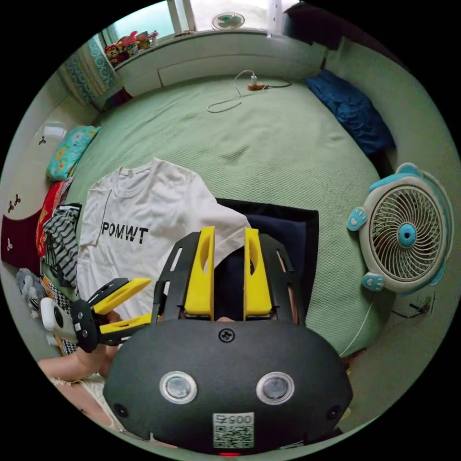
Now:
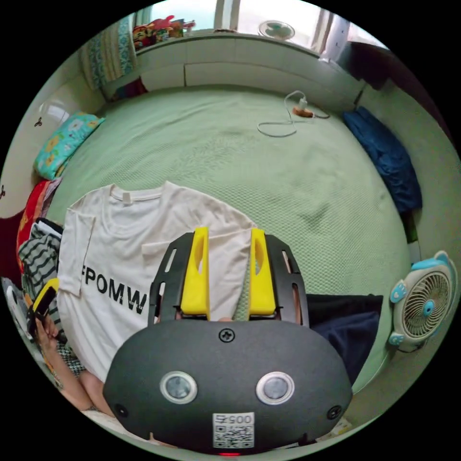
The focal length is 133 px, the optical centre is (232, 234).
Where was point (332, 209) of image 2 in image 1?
[255, 148]
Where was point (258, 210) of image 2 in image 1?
[191, 159]
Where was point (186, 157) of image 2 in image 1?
[156, 141]
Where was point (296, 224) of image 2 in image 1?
[217, 161]
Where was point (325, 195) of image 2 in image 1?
[250, 141]
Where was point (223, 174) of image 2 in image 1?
[175, 145]
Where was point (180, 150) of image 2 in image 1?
[153, 137]
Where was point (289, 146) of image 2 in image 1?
[230, 115]
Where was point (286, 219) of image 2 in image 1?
[210, 160]
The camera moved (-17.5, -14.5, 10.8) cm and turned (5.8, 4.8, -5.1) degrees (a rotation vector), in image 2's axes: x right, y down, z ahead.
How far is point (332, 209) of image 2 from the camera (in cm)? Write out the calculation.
In image 1: (255, 148)
Lens distortion: too large to triangulate
Depth by eye ~ 25.6 cm
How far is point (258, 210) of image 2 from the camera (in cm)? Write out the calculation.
In image 1: (191, 159)
Lens distortion: too large to triangulate
Depth by eye ~ 24.3 cm
